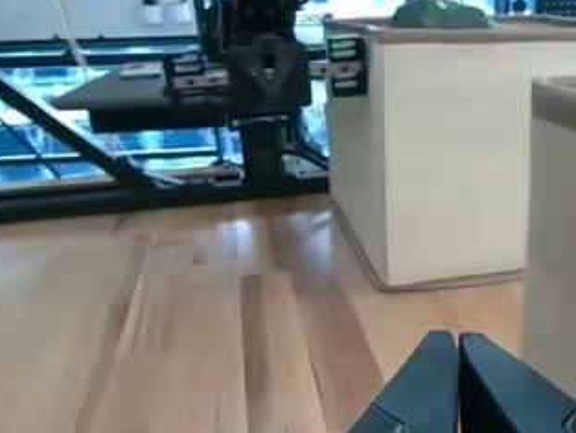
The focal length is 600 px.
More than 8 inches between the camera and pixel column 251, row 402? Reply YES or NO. YES
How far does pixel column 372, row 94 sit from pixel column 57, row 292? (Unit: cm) Estimated: 32.7 centimeters.
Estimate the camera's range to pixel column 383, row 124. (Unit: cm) Somewhere near 44.8 centimeters.
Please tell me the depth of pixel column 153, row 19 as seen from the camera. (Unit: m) Looks like 3.260 meters.
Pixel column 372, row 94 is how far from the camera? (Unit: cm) About 46.7 centimeters.
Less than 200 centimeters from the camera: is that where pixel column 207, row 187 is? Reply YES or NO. YES
